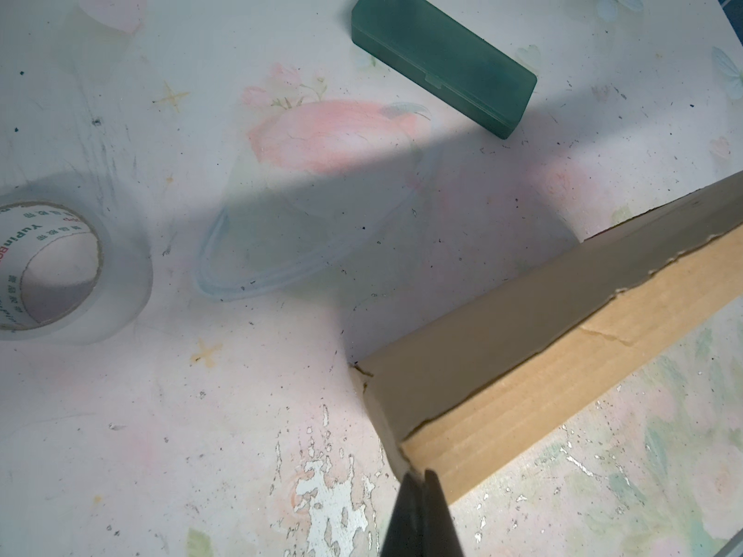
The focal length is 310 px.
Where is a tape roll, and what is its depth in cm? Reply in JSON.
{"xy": [53, 298], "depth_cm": 23.8}
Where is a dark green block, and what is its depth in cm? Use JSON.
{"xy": [427, 47], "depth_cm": 32.5}
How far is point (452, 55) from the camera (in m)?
0.330
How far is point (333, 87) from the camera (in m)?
0.320
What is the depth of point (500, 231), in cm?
33.4
